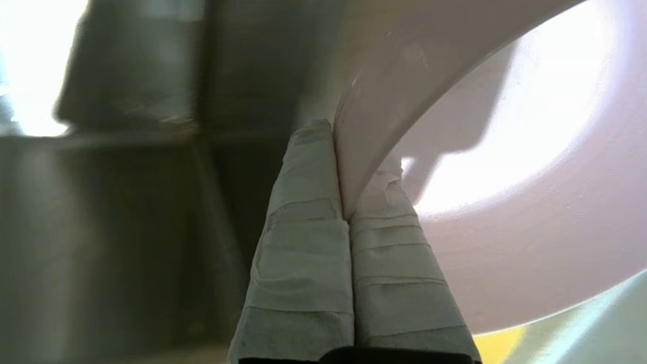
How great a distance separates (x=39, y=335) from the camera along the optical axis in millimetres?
264

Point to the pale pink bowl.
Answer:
(536, 188)

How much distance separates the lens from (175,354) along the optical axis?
0.878 feet

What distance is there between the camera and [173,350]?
271mm

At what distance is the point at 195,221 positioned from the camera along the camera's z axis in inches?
14.06
